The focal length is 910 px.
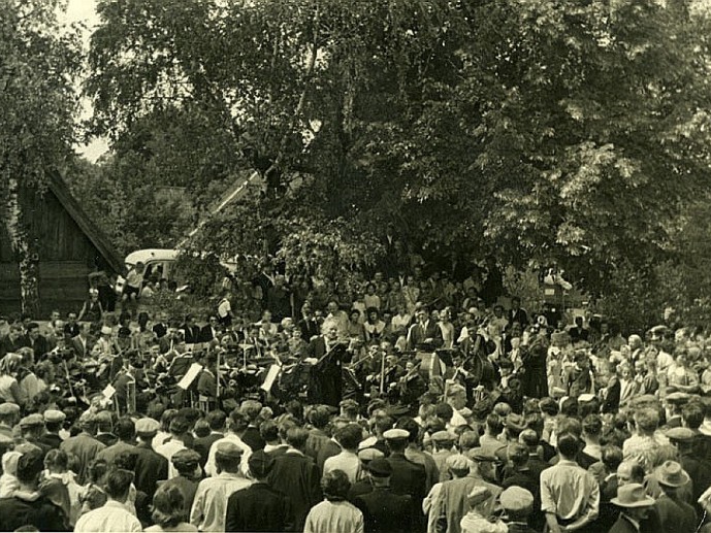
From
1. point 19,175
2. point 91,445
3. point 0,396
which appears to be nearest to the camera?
point 91,445

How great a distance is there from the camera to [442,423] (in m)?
8.24

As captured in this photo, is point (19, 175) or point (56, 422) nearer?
point (56, 422)

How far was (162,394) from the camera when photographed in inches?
480

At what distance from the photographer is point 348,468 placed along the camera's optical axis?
7480 millimetres

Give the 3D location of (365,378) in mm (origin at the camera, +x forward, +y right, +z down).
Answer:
(13759, 156, 1700)

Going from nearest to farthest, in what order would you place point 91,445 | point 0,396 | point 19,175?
point 91,445 → point 0,396 → point 19,175

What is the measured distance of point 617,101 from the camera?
14.7m

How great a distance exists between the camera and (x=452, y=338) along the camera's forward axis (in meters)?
15.0

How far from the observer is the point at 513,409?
13.1 meters

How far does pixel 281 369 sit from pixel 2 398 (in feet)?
13.2

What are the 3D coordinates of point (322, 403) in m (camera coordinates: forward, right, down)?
(13.04, -0.47, 1.97)

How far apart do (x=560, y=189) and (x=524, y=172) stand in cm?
61

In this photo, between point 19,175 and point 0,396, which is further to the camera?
point 19,175

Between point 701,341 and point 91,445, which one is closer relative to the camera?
point 91,445

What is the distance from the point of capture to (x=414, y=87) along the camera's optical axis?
14.5 meters

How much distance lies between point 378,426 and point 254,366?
540 cm

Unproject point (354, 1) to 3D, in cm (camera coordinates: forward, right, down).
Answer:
(1393, -2, -406)

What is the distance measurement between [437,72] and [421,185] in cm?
181

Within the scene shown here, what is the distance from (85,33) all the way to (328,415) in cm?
698

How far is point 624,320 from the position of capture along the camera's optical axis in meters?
15.4

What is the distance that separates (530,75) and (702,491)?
833 centimetres

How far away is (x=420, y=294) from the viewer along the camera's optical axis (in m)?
15.4
